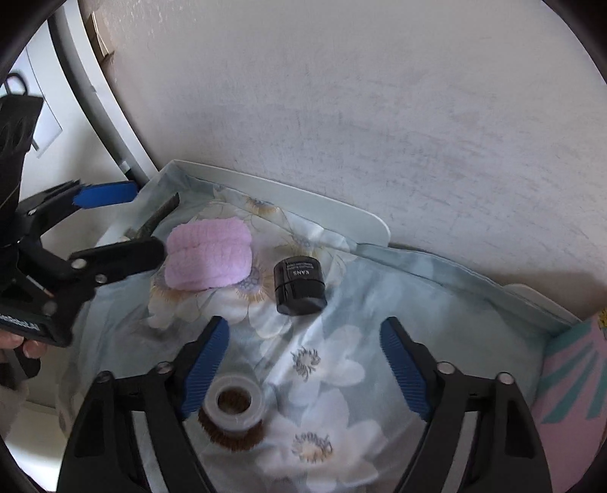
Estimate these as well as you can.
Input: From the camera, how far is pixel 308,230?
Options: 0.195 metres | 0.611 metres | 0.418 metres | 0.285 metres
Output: 0.195 metres
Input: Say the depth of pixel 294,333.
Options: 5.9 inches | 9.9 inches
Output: 5.9 inches
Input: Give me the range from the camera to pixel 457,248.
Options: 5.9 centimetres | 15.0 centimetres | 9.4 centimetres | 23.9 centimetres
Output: 15.0 centimetres
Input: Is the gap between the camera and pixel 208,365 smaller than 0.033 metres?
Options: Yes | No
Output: No
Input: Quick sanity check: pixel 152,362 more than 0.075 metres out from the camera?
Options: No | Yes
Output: Yes
